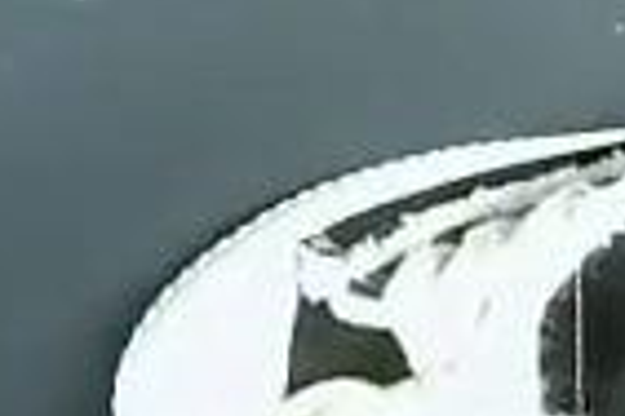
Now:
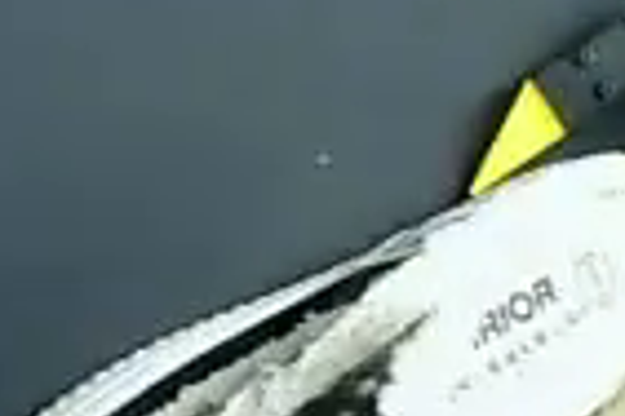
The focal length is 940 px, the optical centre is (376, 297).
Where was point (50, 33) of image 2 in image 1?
out of view
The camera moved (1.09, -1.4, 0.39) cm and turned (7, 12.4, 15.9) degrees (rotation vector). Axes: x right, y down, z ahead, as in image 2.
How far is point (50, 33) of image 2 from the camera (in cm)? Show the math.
In image 1: out of view, so can't triangulate
Depth ≈ 26.0 cm
